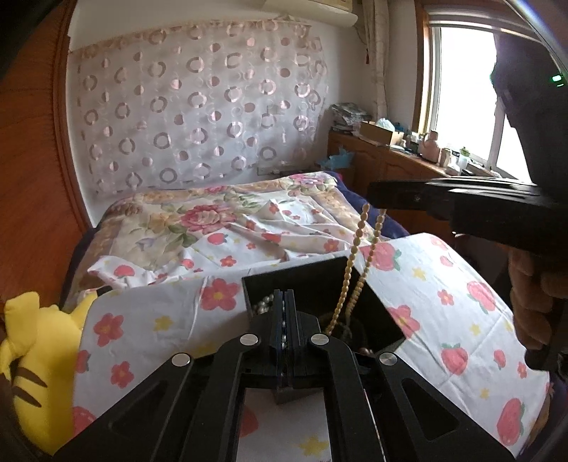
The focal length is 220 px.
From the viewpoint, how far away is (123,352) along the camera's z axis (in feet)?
0.601

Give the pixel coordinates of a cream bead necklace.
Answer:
(354, 249)

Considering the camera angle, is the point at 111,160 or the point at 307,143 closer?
the point at 111,160

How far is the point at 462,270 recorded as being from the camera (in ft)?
1.049

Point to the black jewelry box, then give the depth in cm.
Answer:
[376,302], 20.6 cm

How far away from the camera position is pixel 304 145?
195.4 cm

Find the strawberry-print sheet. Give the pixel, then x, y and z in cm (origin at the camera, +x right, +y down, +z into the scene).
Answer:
[443, 284], at (27.2, 7.2, 29.4)

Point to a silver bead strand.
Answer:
[283, 325]

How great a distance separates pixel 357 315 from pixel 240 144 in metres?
1.863

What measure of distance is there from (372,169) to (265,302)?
1.711 meters

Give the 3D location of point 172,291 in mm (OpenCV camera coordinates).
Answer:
(-155, 69, 271)

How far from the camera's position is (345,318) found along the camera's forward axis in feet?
0.751

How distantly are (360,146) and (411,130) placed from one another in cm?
53.1

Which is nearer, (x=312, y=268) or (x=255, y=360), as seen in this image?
(x=255, y=360)

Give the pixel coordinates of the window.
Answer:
(465, 89)

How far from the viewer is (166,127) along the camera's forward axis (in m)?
1.415

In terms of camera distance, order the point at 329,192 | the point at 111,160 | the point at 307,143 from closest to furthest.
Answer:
the point at 329,192, the point at 111,160, the point at 307,143

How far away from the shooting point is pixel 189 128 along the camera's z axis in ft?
4.951

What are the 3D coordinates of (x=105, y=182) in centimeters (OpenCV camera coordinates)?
(-157.4, -52.1, 139.8)

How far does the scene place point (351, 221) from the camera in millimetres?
946

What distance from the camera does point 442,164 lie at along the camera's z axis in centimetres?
121.2

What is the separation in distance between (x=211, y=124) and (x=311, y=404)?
1912 mm
